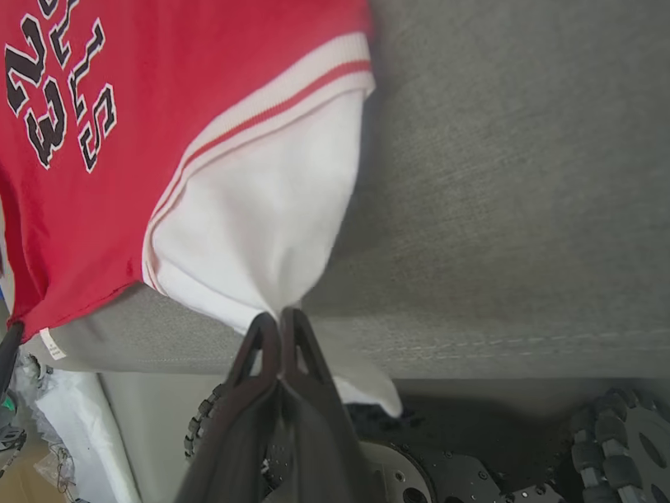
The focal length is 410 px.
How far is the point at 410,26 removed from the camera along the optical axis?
0.108 m

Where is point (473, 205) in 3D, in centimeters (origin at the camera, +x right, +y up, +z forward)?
(3.5, 1.2, 11.2)

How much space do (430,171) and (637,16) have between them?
1.99 inches

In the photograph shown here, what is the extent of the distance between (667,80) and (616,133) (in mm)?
12

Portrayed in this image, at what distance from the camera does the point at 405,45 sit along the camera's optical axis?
0.360 ft

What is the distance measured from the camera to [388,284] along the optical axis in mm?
133

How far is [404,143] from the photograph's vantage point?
0.383 ft

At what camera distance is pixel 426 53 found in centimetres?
10.8

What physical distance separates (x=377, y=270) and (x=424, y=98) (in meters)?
0.052

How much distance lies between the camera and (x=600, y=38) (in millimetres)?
89

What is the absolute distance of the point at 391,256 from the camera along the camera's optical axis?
0.130 m

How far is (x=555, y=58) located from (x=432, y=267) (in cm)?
5.8

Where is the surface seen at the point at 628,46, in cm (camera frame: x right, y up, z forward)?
(5.7, 4.0, 8.7)

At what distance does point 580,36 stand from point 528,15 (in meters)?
0.012

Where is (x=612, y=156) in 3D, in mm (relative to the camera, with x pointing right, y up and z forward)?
(58, 20, 93)

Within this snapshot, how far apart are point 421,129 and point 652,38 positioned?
4.8 cm

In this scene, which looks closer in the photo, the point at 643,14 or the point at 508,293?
the point at 643,14

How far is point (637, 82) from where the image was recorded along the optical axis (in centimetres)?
8.8

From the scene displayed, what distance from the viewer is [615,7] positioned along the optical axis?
0.282ft
